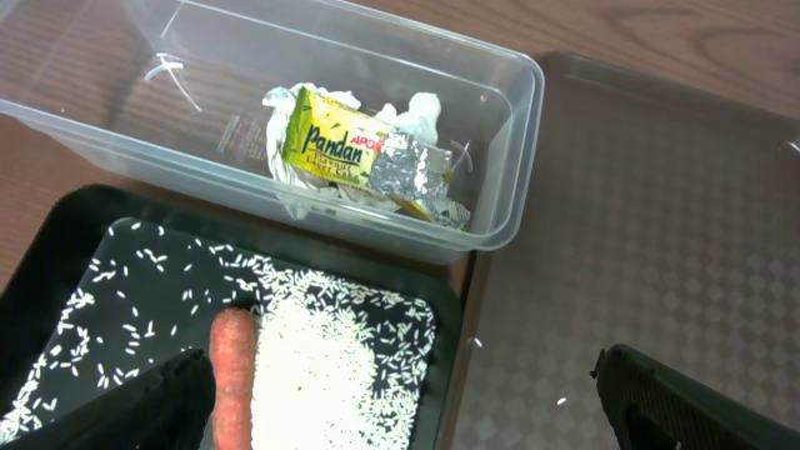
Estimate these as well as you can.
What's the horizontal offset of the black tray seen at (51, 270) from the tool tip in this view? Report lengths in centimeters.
Looks like 22.7 centimeters to the left.

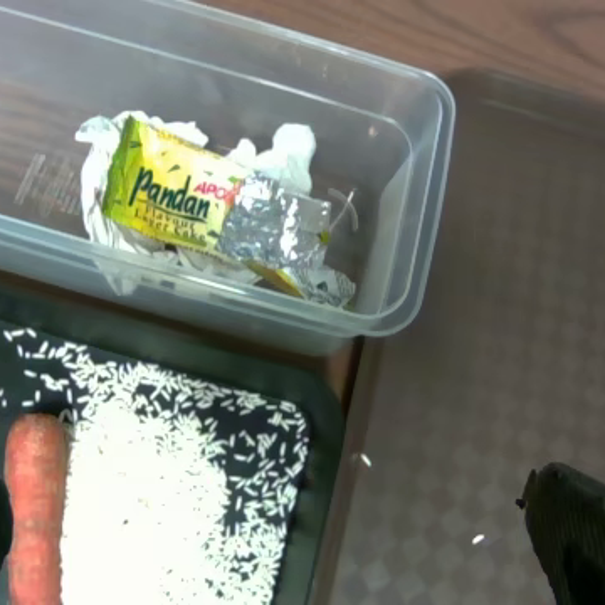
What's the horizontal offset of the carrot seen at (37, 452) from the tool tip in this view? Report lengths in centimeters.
Looks like 10.5 centimeters to the left.

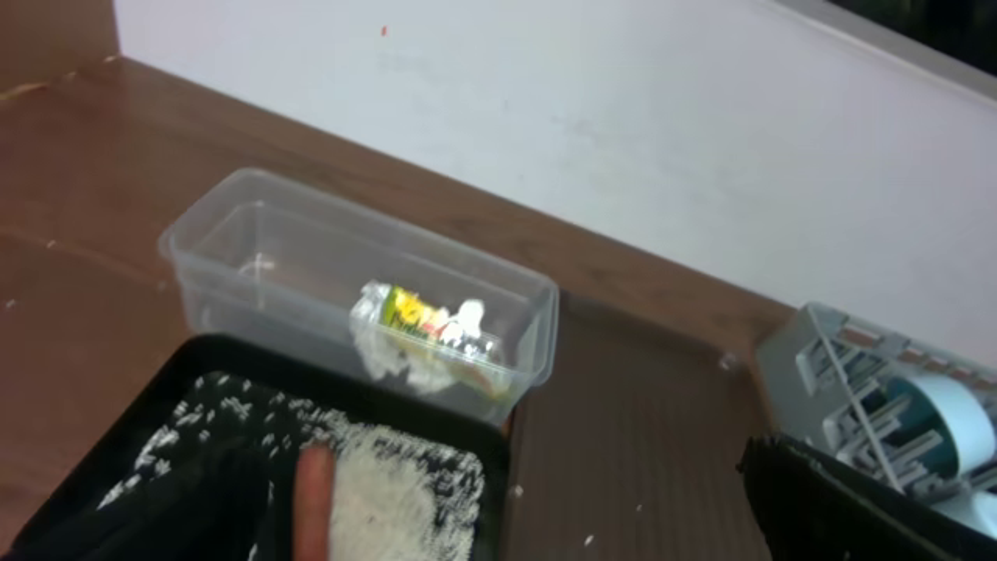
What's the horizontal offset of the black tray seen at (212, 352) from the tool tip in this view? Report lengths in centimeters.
Looks like 23.1 centimeters to the left.

